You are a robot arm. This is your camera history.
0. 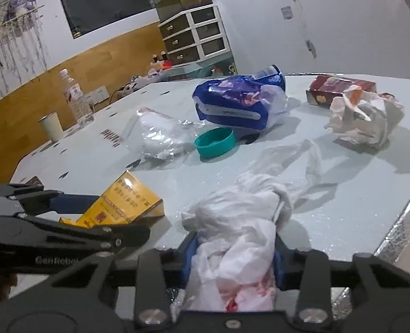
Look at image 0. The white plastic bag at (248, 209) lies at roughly 13.2 cm from the camera.
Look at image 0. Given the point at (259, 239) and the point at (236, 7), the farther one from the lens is the point at (236, 7).
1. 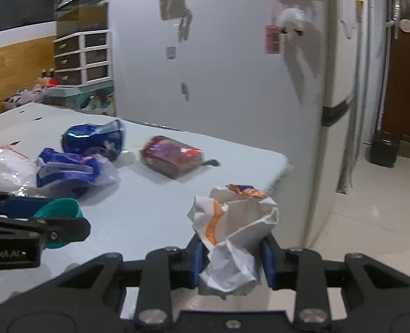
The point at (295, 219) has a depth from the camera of 108.3 cm.
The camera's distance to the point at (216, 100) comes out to 110.2 cm.
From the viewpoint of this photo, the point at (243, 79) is 98.7 cm away.
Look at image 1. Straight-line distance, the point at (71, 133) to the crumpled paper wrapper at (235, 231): 37.3 cm.
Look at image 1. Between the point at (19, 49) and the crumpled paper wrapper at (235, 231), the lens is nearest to the crumpled paper wrapper at (235, 231).
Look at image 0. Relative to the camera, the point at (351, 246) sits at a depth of 14.2 cm.
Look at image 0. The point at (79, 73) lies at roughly 157.5 cm from the camera.
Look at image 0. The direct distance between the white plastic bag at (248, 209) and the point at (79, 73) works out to 178.3 cm.
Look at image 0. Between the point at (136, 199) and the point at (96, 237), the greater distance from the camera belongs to the point at (136, 199).
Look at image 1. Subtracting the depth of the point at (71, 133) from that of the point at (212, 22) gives 56.5 cm.
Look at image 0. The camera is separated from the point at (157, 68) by 162.7 cm.
